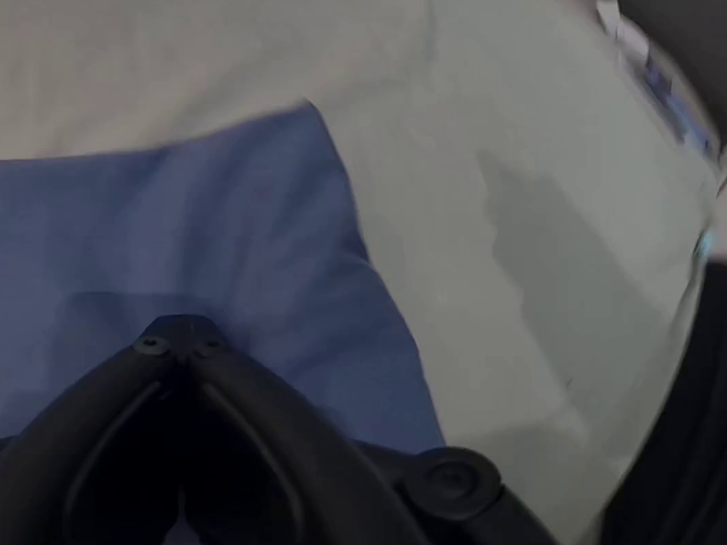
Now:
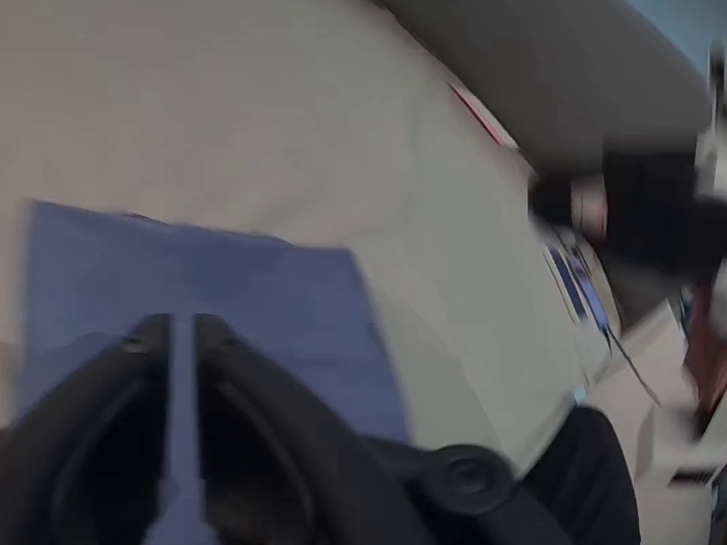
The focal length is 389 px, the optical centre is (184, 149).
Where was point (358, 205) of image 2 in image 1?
[348, 66]
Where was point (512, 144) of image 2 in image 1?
out of view
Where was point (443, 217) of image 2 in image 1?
[484, 57]
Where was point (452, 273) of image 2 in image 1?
[516, 133]
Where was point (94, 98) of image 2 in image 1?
out of view
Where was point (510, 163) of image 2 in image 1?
out of view
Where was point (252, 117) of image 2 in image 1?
out of view
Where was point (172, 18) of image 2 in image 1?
out of view
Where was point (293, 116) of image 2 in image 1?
out of view
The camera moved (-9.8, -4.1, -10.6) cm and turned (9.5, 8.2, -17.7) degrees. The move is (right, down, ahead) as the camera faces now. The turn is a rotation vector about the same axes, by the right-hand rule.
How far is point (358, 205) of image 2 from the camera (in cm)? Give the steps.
Match in image 1: (348, 66)
Lens distortion: too large to triangulate
Depth ≈ 37.4 cm
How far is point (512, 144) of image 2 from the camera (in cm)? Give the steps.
Match in image 1: out of view, so can't triangulate
Depth ≈ 77.9 cm
